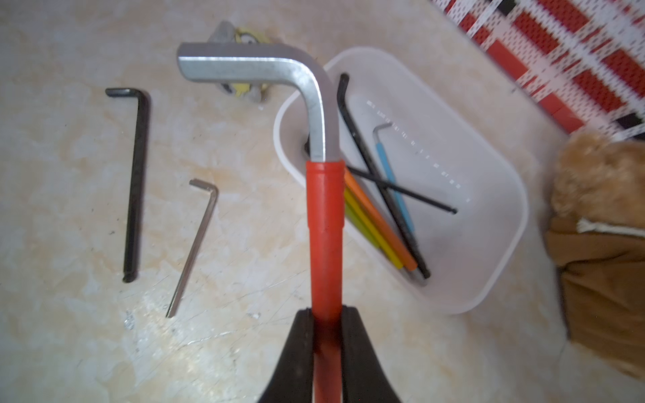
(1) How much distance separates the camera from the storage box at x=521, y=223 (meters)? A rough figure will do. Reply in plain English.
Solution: The storage box at x=521, y=223 appears at a camera distance of 0.22 m.
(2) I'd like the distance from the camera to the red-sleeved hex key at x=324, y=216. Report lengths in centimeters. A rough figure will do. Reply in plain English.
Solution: The distance between the lens and the red-sleeved hex key at x=324, y=216 is 8 cm.
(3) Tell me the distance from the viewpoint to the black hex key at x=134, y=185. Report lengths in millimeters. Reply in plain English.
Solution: The black hex key at x=134, y=185 lies at roughly 243 mm from the camera.
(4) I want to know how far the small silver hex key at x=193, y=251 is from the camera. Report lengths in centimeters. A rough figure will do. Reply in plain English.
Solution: The range from the camera to the small silver hex key at x=193, y=251 is 24 cm.
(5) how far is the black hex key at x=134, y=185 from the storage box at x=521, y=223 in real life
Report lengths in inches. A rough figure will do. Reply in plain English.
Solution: A straight line from the storage box at x=521, y=223 to the black hex key at x=134, y=185 would be 16 in long.
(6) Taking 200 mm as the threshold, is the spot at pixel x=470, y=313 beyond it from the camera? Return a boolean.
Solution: true
